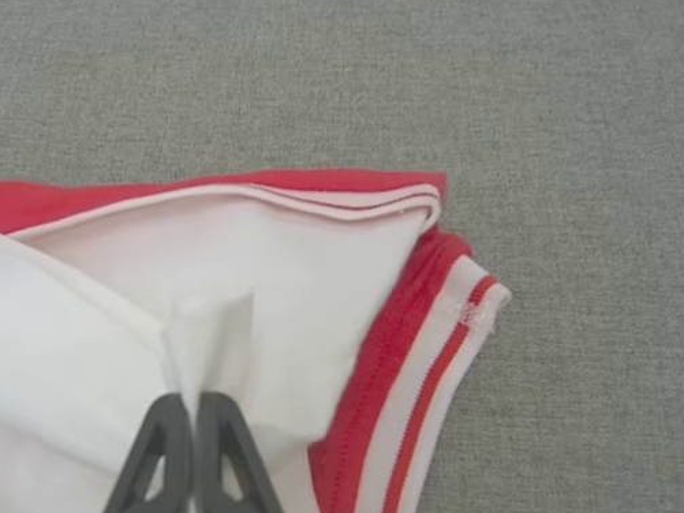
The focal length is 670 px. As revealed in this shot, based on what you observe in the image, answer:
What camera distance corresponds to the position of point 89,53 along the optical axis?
248 mm

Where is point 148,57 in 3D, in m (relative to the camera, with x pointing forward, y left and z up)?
(0.247, 0.071, 0.073)

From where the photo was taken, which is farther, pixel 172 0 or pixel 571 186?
pixel 172 0

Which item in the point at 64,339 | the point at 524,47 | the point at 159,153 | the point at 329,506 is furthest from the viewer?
the point at 524,47

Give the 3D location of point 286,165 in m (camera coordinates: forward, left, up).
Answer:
(0.217, 0.018, 0.028)

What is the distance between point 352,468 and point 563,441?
54 millimetres

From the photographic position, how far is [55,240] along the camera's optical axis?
16.1 cm

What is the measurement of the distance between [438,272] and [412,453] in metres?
0.047

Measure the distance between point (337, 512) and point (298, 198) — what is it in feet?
0.248

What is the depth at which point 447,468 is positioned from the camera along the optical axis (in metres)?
0.168

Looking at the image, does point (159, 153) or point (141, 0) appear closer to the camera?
point (159, 153)

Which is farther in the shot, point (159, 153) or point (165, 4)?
point (165, 4)

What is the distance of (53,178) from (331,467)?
13.1 centimetres

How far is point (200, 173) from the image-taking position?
0.214 m

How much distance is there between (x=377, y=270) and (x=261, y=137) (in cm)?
8.5

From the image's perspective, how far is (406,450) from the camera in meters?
0.164

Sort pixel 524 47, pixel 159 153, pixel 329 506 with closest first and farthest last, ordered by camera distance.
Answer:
pixel 329 506
pixel 159 153
pixel 524 47

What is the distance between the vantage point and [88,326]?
0.131 meters

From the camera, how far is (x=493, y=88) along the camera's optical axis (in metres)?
0.244

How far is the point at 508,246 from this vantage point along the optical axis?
205mm

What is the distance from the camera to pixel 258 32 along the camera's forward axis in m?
0.257

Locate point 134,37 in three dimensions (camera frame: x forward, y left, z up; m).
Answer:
(0.255, 0.079, 0.083)

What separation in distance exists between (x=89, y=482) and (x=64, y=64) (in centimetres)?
16.7
